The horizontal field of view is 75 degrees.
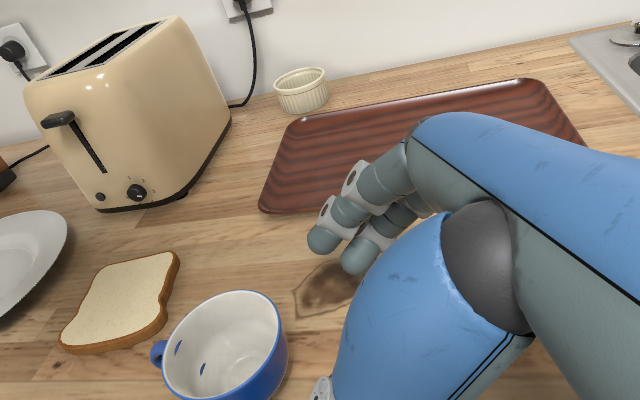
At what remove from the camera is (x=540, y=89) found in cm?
54.1

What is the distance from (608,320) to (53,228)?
638 mm

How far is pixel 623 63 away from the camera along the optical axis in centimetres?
55.6

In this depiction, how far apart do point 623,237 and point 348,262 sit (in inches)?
9.33

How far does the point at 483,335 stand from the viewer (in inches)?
4.25

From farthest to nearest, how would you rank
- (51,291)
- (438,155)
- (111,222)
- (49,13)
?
(49,13)
(111,222)
(51,291)
(438,155)

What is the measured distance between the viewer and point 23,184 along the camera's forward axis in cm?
76.9

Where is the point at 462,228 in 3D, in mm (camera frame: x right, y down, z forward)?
(39, 8, 114)

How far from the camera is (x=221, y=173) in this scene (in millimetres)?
609

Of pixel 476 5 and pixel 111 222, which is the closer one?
pixel 111 222

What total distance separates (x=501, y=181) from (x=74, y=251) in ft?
1.88

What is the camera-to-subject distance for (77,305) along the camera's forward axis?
459 millimetres

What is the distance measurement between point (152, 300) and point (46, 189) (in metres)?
0.45

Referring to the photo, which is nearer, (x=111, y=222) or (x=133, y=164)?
(x=133, y=164)

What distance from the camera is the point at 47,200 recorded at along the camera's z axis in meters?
0.69

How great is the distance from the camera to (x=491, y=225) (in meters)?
0.11

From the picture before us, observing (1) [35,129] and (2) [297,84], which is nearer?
(2) [297,84]

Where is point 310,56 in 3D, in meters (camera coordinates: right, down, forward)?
(-0.017, -0.261, 0.756)

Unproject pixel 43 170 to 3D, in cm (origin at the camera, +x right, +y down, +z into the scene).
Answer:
(-53.0, -5.7, 79.8)

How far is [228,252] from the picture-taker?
0.46m

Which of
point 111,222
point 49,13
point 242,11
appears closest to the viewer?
point 111,222

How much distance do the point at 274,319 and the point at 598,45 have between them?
2.042ft

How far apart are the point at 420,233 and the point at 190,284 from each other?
365 millimetres
